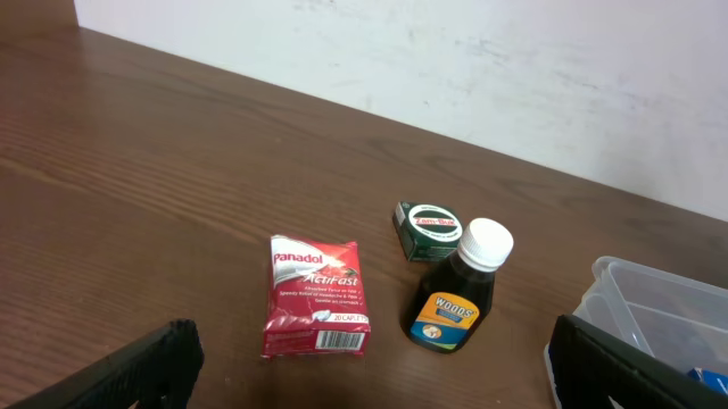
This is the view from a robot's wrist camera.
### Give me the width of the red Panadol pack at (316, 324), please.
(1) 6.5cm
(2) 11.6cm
1

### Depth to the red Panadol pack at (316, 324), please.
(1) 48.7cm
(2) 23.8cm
2

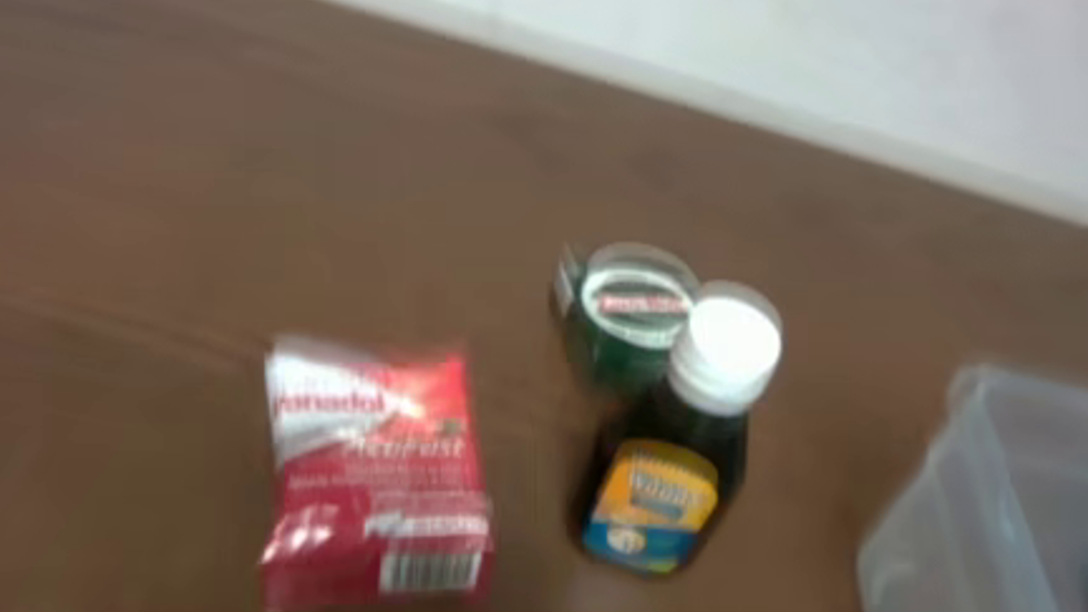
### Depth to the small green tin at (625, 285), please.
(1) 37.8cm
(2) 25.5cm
1

